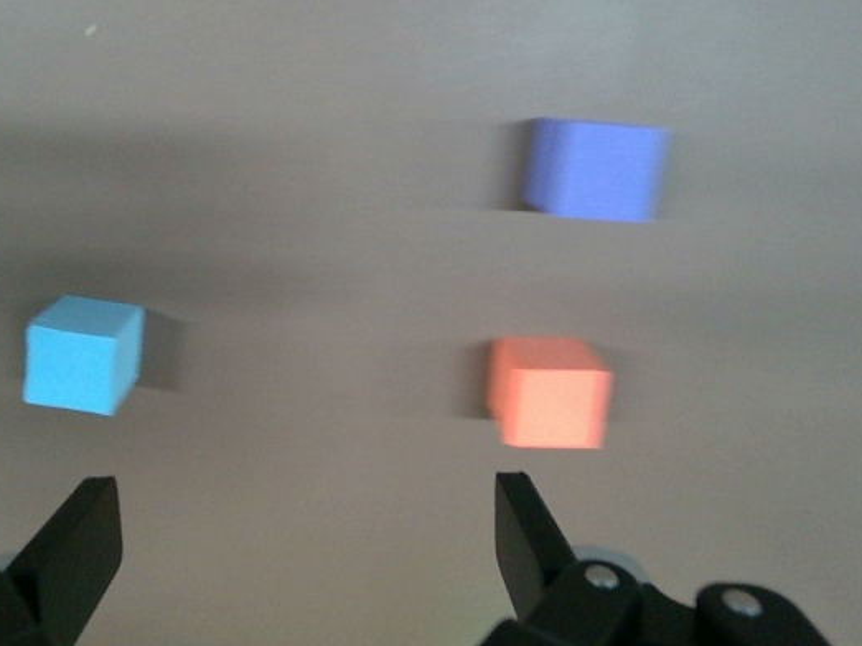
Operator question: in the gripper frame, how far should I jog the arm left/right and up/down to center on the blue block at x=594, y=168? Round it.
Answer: 6 inches right, then 3 inches up
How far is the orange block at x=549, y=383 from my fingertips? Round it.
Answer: 12 inches
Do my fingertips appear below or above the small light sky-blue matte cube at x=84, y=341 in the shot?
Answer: below
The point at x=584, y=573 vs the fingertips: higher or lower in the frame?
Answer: lower
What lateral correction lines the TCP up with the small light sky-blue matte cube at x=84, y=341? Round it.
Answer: 7 inches left
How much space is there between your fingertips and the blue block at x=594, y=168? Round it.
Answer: 12 inches
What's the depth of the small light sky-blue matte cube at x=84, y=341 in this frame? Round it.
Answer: 17 inches
